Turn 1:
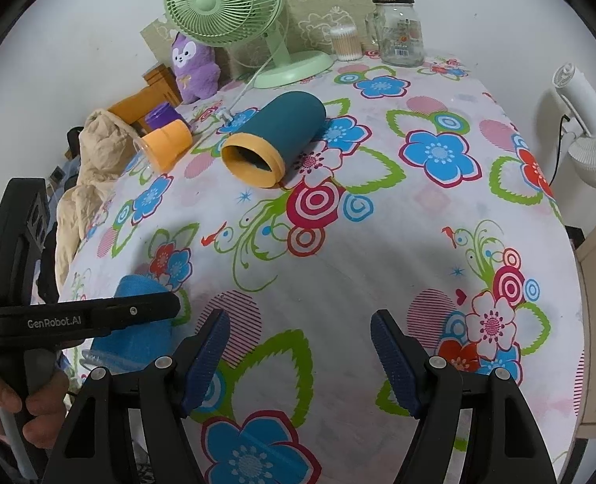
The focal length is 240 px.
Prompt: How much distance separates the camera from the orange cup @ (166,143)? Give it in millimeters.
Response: 302 millimetres

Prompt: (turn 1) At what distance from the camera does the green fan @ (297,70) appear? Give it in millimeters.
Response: 367 millimetres

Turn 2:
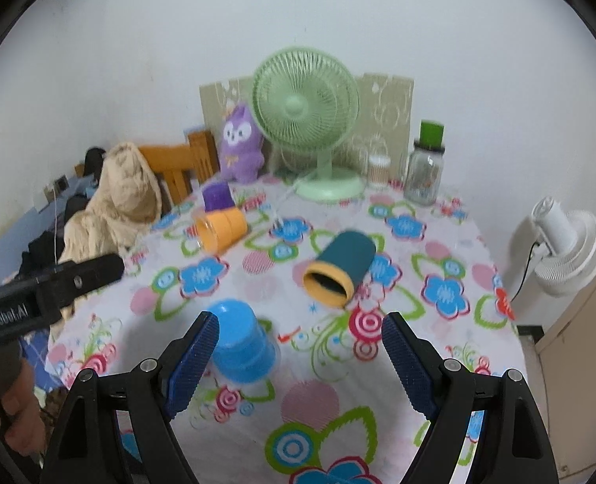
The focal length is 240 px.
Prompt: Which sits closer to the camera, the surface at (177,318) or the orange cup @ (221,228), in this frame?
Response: the surface at (177,318)

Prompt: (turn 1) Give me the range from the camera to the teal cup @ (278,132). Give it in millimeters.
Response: 196 millimetres

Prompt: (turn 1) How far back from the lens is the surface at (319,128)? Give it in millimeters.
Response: 241 millimetres

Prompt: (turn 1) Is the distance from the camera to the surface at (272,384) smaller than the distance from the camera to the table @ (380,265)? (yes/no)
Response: yes

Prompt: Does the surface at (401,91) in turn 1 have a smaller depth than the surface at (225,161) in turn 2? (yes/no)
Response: yes

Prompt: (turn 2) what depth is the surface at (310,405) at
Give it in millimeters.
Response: 203 millimetres

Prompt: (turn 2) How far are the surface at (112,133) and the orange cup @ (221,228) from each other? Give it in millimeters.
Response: 896 millimetres

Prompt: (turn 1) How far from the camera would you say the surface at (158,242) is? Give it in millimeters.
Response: 245 millimetres

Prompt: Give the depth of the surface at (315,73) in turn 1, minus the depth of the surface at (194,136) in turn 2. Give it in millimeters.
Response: -271 millimetres

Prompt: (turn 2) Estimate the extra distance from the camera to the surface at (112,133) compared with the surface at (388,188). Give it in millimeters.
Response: 173 millimetres

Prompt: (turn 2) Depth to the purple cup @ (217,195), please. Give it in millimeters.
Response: 422 millimetres

